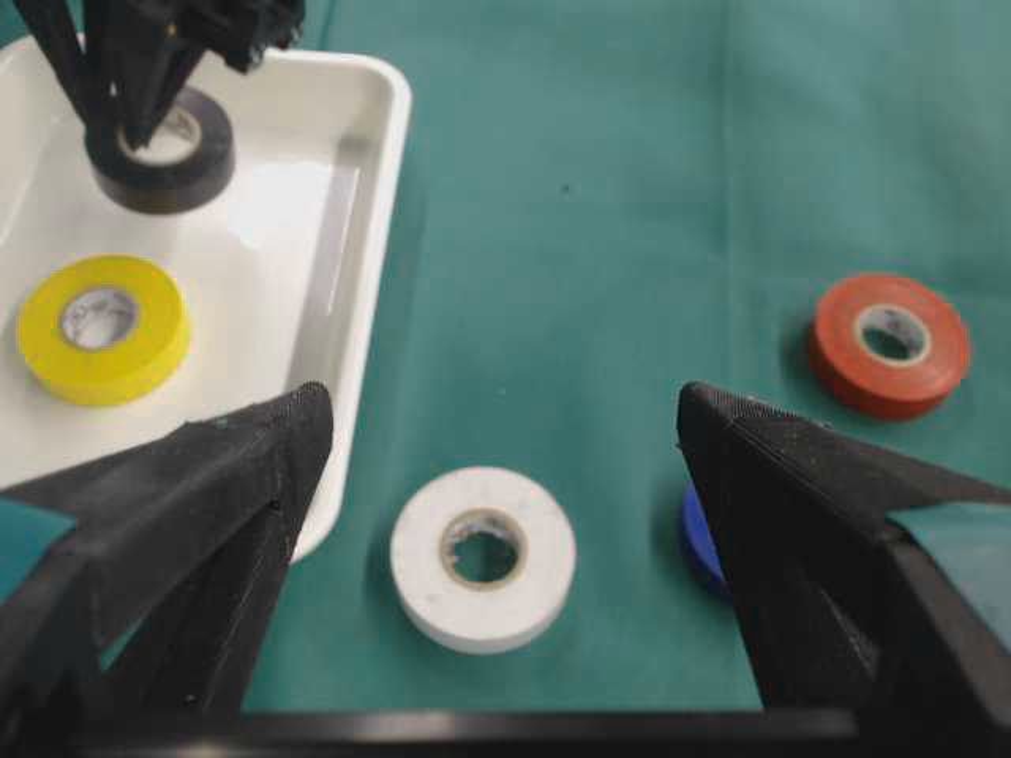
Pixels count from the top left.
What's the depth to the black tape roll seen at <149, 188>? In millimetres, please. Just the number. 458
The white roll seen at <471, 616> — how wide is it in reality? In millimetres, please. Just the number. 76
Next, the distance between the white roll seen at <471, 616> and the yellow tape roll seen at <103, 327>. In millimetres, please. Just the number. 225
